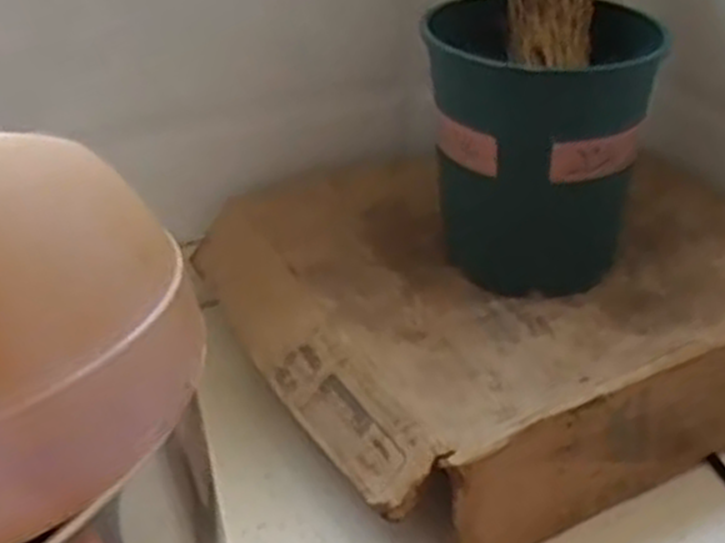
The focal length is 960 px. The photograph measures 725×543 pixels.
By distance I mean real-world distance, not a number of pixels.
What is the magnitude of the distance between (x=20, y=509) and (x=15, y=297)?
0.06 m

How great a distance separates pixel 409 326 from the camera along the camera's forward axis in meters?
0.66

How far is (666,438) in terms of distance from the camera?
0.60 m

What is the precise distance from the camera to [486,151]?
2.048 feet

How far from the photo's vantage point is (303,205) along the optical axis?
0.77 metres

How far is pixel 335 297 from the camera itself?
2.222ft

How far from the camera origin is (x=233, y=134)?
76.3 centimetres

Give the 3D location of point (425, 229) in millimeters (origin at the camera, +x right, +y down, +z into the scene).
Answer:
(50, -33, 749)

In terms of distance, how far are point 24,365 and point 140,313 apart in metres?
0.04

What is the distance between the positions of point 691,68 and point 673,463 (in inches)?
14.13

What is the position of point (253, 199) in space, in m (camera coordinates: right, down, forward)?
(-0.080, -0.055, 0.766)

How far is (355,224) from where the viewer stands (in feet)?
2.47

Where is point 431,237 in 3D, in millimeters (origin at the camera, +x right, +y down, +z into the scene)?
(55, -26, 741)

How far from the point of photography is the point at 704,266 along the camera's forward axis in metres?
0.68

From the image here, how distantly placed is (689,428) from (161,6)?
46.6cm

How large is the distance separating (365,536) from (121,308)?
1.083ft

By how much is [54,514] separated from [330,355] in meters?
0.35

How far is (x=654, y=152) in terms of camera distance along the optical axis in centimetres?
84.2
